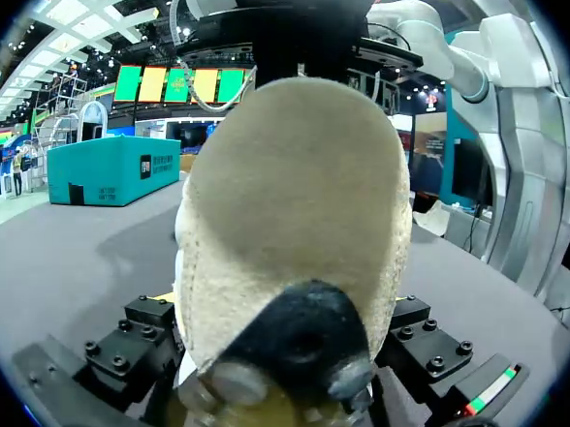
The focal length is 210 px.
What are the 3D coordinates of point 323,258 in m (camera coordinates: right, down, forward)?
(0.012, 0.014, 0.064)

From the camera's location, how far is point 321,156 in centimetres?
6.4

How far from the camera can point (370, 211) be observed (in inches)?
2.54

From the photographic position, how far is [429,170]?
114.87 inches

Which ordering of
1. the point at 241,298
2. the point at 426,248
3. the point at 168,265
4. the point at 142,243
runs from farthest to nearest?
the point at 426,248 → the point at 142,243 → the point at 168,265 → the point at 241,298

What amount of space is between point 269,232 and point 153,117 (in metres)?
5.359

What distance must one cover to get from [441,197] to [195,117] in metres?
4.859

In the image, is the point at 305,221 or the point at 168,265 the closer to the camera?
the point at 305,221

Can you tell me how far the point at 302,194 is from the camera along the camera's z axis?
64mm

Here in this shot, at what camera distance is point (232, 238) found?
0.211ft

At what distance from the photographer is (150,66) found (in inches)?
127.29

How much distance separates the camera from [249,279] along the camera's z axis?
0.062 m

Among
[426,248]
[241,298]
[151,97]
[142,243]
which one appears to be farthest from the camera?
[151,97]

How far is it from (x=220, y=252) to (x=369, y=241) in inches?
1.95

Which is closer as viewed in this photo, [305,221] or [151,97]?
[305,221]

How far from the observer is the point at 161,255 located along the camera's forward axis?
0.183 meters

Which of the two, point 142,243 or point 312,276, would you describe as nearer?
point 312,276

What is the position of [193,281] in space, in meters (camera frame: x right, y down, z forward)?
(-0.032, 0.023, 0.063)

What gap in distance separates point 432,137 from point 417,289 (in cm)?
371.1

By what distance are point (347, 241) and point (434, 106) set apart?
4.036 meters

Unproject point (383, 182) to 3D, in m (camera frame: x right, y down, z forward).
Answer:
(0.034, -0.011, 0.065)

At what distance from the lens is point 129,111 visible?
3.530m
